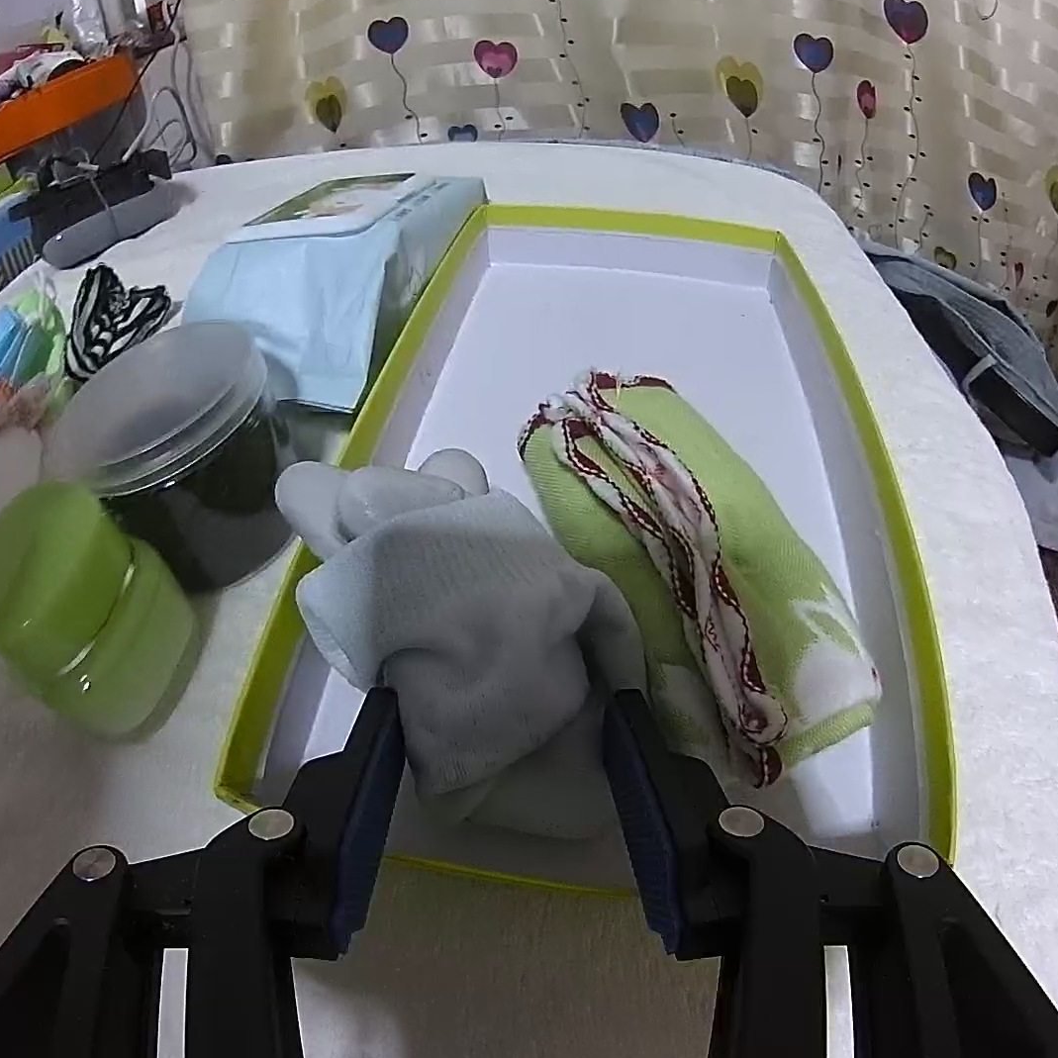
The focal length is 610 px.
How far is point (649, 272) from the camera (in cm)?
26.9
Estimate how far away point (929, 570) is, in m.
0.16
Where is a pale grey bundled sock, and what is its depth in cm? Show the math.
Pixel: (471, 642)
Opposite edges: (393, 691), (582, 563)
Size in the image = sqrt((582 - 393)^2 + (691 - 563)^2) = 228 px
Real size: about 4.3 cm
Distance = focal length * real size / size in the image = 610 * 4.3 / 228 = 11.5 cm
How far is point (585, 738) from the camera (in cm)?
11.2
